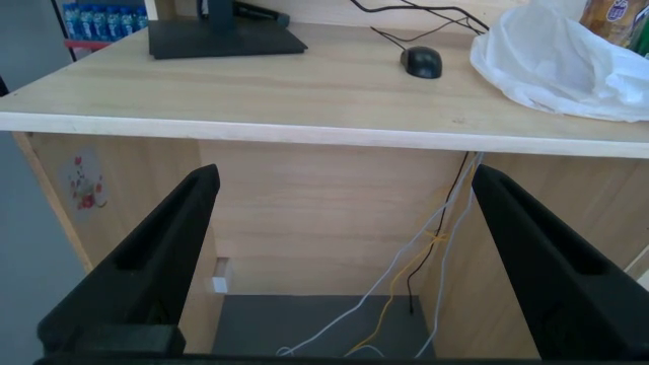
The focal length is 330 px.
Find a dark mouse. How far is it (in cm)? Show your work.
Location: (420, 57)
Edges: (402, 62), (441, 62)
Size in the image = 441 - 402 = 39 px
Real size ≈ 5.4 cm
Depth = focal length × real size / size in the image = 330 × 5.4 / 39 = 45.7 cm
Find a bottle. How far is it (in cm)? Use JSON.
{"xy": [99, 23], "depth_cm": 152.7}
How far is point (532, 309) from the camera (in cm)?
9.6
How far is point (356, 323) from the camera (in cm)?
114.4
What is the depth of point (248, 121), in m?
0.323
